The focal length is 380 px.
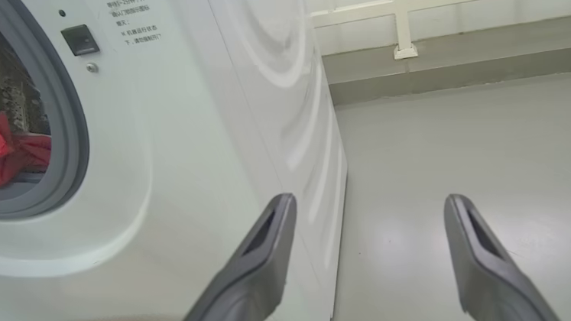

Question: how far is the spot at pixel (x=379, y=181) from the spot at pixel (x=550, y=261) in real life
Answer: 16.0 in.

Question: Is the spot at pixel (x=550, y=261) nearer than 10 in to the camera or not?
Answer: No.

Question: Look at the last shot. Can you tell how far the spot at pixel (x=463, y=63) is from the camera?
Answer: 43.4 in.

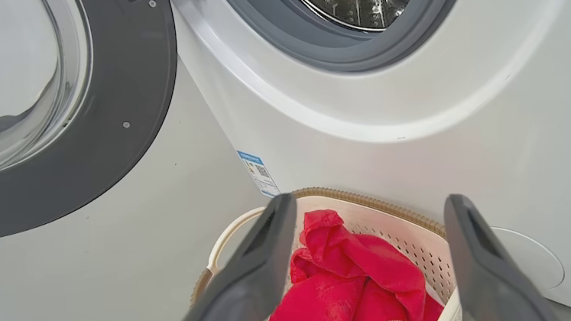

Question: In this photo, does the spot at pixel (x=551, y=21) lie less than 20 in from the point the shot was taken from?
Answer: Yes.

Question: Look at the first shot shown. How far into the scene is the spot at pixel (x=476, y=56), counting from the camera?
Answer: 43.5 in.

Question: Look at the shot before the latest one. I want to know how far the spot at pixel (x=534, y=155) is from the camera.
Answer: 30.8 in.

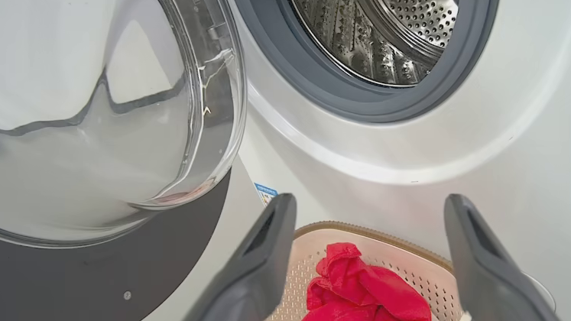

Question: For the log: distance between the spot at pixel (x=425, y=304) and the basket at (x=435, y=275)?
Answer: 1.6 in.

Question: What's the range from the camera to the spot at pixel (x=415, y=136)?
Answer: 17.5 in.

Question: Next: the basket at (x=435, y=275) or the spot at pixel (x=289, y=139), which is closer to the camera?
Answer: The basket at (x=435, y=275).

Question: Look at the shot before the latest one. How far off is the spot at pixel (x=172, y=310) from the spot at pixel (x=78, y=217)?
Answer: 20.2 in.

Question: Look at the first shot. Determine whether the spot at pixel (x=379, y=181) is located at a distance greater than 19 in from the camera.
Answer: Yes.

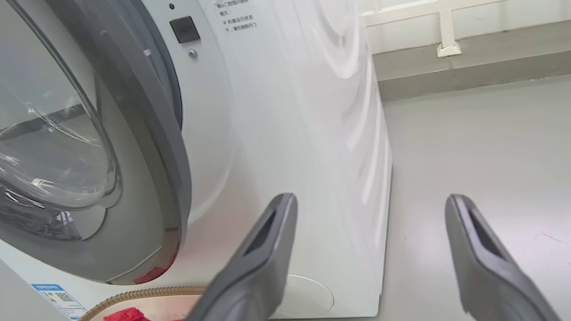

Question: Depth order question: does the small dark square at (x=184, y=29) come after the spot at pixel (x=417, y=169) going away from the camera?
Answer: No.

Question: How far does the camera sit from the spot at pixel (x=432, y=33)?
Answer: 50.8 in.

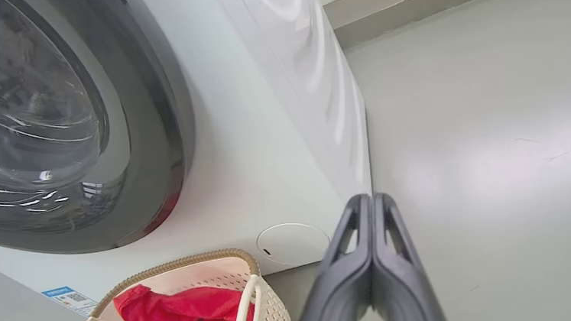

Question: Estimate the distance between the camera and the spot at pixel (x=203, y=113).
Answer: 18.1 in.

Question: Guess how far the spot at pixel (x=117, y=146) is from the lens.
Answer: 18.4 in.

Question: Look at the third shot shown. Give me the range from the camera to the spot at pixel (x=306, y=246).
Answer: 24.1 in.

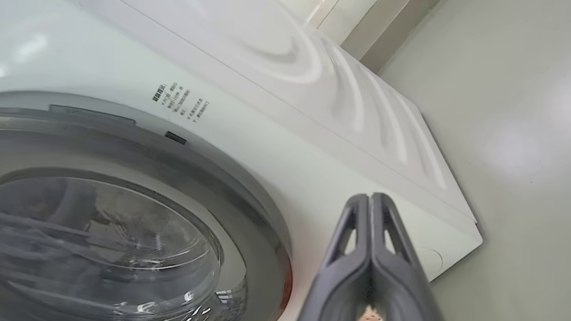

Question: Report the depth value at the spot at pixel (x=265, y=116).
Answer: 17.0 in.

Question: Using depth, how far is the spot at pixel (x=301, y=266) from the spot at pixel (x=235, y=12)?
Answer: 15.5 in.

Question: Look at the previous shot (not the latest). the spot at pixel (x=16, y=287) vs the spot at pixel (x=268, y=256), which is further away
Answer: The spot at pixel (x=16, y=287).

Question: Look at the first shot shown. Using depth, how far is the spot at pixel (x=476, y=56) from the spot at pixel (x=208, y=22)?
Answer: 40.7 in.

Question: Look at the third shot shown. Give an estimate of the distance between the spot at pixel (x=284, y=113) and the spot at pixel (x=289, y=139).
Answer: 1.7 in.

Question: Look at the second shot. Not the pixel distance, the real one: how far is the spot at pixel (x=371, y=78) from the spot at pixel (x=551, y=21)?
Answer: 7.9 in.

